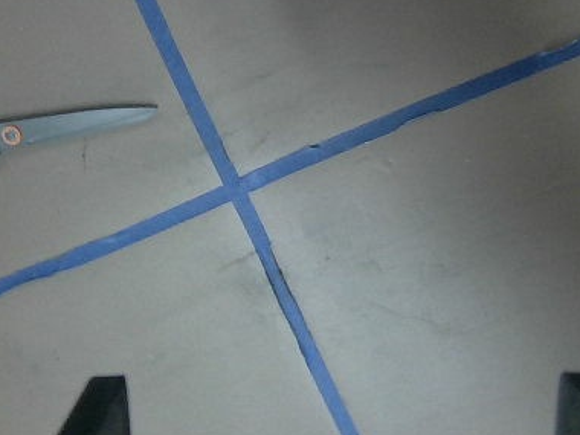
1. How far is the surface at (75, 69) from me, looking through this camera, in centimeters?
about 40.6 cm
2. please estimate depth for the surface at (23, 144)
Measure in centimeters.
about 42.1 cm
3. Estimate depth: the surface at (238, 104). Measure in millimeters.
about 404 mm
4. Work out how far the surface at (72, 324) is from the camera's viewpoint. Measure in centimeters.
about 45.1 cm
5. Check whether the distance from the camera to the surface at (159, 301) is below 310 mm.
no
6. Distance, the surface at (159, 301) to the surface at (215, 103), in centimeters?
about 12.8 cm
